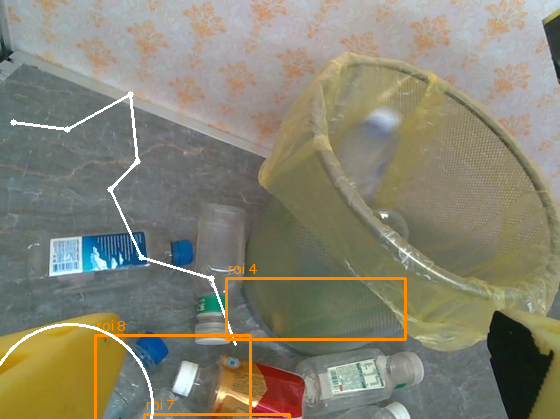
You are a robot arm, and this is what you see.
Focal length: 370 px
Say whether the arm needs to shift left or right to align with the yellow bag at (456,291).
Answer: Right
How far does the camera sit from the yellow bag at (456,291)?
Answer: 25.2 cm
